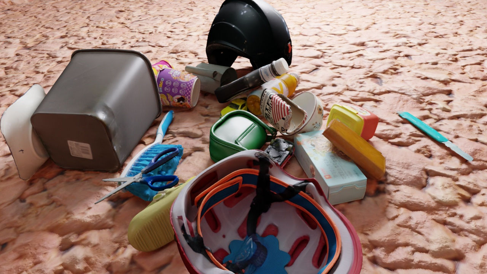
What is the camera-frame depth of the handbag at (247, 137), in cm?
74.5
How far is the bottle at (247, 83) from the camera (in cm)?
87.3
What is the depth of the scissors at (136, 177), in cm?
60.8
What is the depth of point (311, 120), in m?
0.76
